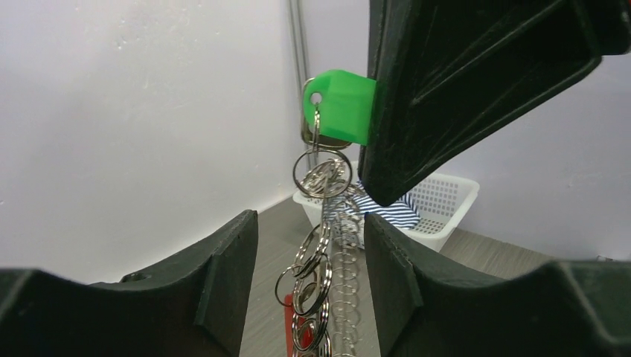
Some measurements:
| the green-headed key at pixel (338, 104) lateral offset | Right: 1.0 centimeters. |
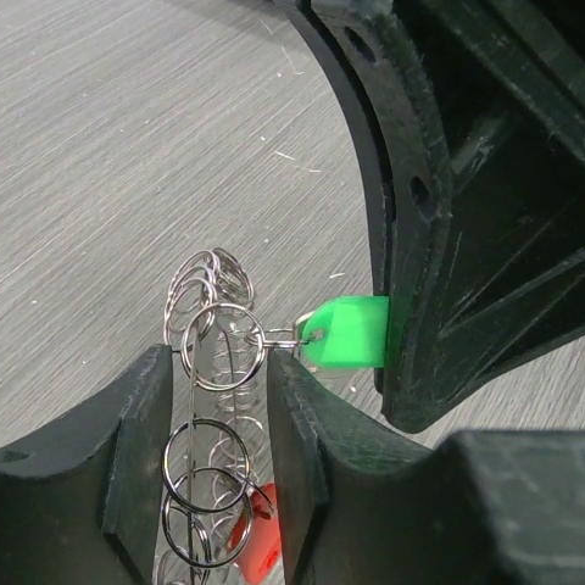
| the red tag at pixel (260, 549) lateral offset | Right: 1.6 centimeters. |
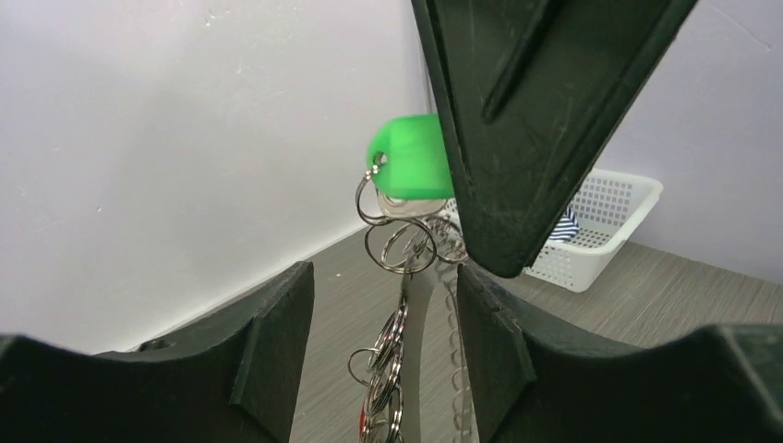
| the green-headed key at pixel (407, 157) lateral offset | Right: 0.7 centimeters. |
